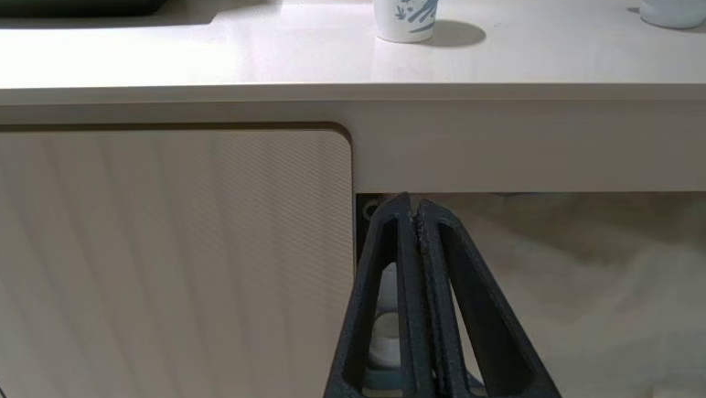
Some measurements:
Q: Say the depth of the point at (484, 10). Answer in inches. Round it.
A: 24
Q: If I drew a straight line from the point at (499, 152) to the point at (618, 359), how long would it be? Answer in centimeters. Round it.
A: 43
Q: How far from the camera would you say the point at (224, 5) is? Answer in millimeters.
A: 636
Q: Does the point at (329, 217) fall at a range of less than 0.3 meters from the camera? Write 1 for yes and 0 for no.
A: 0
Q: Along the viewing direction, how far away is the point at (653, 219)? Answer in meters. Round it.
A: 0.78
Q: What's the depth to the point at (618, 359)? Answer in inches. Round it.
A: 30
